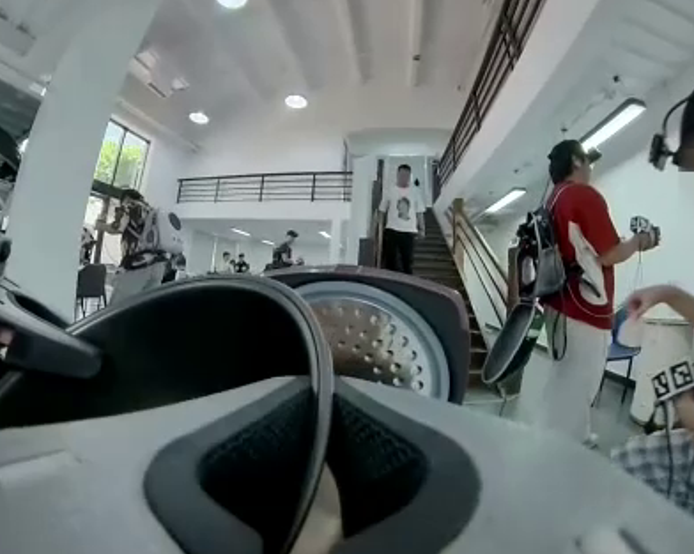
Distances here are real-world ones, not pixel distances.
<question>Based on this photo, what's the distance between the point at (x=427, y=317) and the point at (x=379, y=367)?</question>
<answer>roughly 0.078 metres</answer>
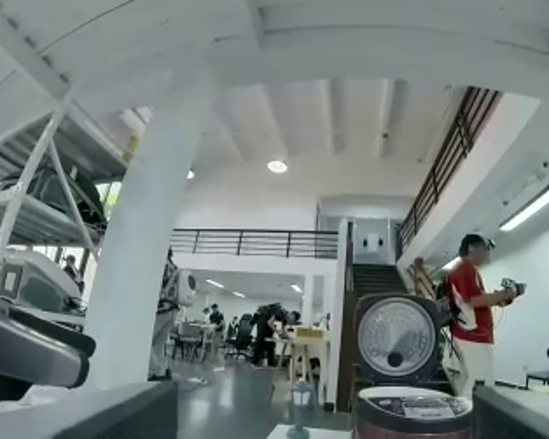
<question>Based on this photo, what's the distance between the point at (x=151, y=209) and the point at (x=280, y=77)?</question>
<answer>roughly 1.177 metres</answer>
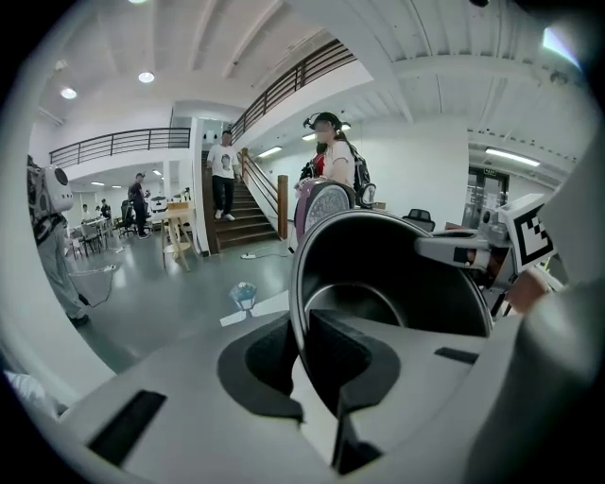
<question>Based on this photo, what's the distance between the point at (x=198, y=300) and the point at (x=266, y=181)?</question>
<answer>roughly 2.897 metres</answer>
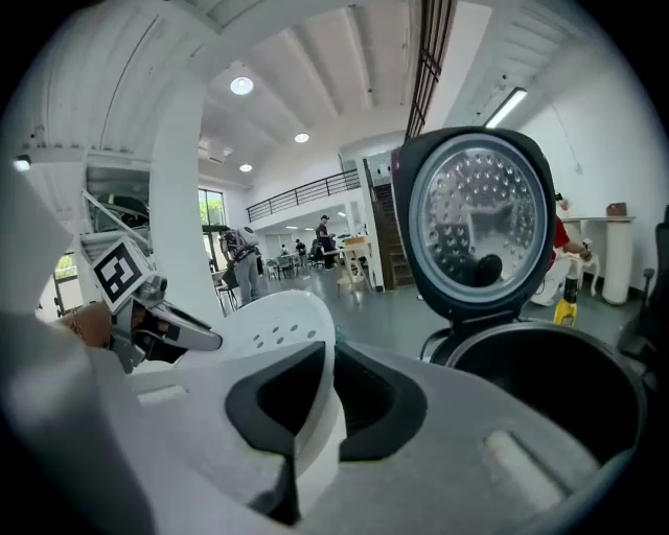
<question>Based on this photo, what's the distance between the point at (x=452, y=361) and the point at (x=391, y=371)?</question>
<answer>roughly 0.159 metres</answer>
